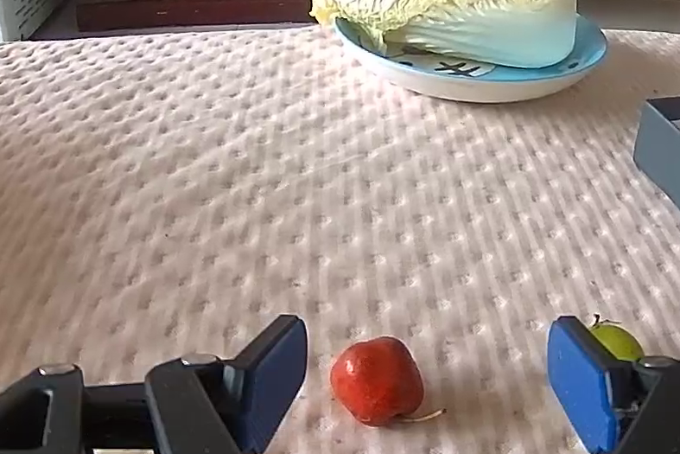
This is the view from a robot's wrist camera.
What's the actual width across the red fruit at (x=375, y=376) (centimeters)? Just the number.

2.9

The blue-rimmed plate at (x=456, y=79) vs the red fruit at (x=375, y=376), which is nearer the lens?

red fruit

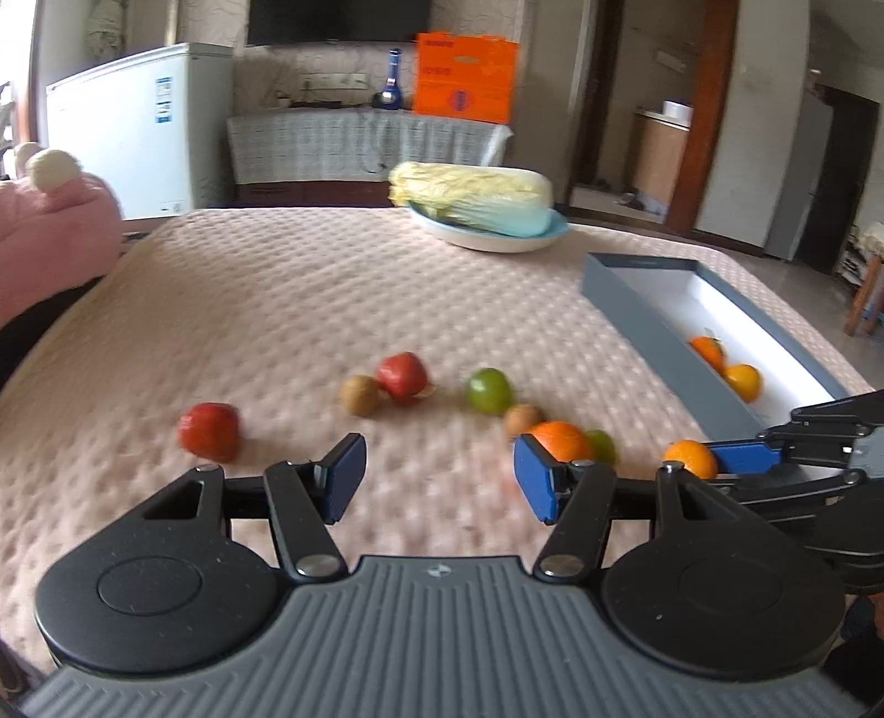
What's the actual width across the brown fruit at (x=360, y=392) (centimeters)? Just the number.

2.3

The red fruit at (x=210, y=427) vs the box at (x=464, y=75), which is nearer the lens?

red fruit

